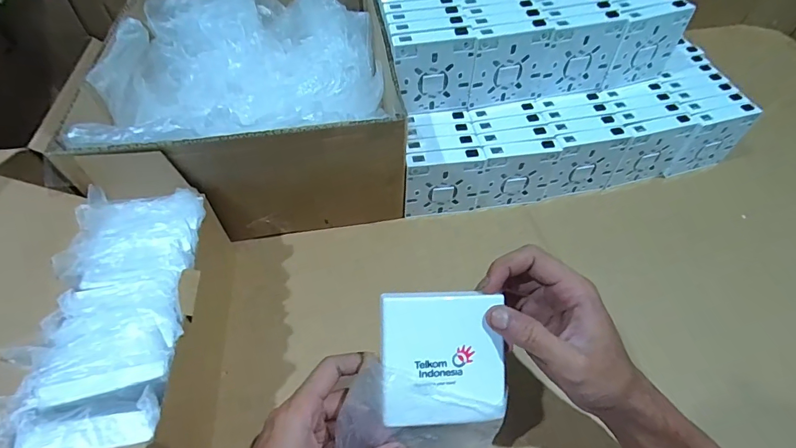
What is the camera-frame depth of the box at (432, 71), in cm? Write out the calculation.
Opposite edges: (432, 31), (432, 111)
True span parallel to the image plane ≈ 8.9 cm
Apparent span = 111 − 31 = 80 px
Focal length ≈ 410 px
Distance from the camera = focal length × true span ÷ apparent span = 410 × 8.9 ÷ 80 = 45.6 cm
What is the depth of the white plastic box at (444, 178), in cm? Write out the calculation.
Opposite edges: (406, 170), (483, 170)
True span parallel to the image plane ≈ 8.8 cm
Apparent span = 483 − 406 = 77 px
Distance from the camera = focal length × true span ÷ apparent span = 410 × 8.8 ÷ 77 = 46.9 cm
